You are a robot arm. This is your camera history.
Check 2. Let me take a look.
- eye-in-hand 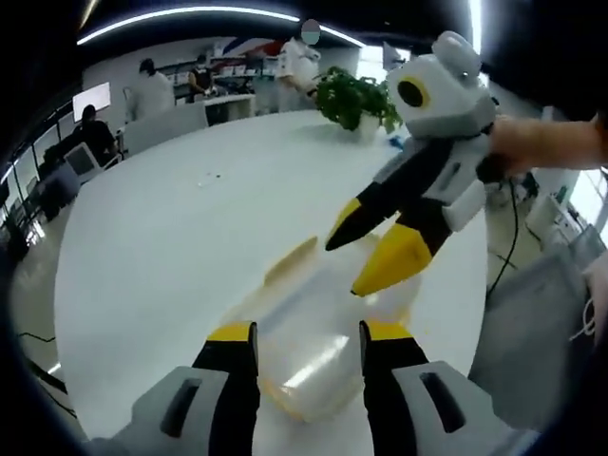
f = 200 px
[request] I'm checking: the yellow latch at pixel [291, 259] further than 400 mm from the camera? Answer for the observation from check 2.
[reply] No
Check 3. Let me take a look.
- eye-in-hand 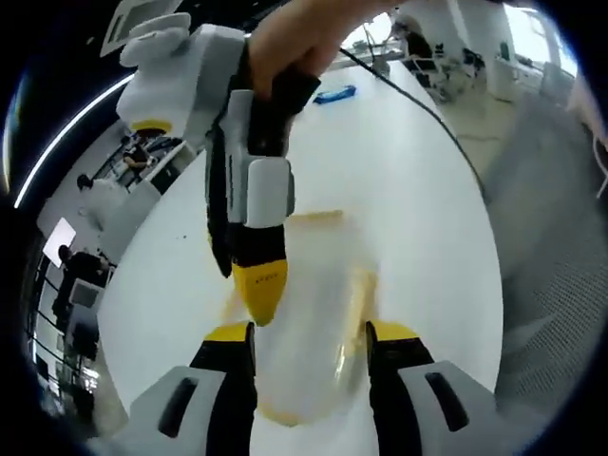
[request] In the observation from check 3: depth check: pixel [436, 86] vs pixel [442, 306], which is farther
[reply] Pixel [436, 86]
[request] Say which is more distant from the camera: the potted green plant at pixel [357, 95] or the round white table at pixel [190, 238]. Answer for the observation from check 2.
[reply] The potted green plant
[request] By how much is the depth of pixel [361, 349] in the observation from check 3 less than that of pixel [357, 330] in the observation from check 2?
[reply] 36 mm
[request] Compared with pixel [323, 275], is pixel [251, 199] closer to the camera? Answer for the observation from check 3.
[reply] Yes
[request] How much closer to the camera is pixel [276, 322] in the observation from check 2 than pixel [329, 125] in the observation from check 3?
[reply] 311 mm
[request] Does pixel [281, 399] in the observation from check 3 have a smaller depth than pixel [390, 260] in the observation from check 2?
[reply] No
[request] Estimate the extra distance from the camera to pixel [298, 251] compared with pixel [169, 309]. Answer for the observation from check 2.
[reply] 92 mm
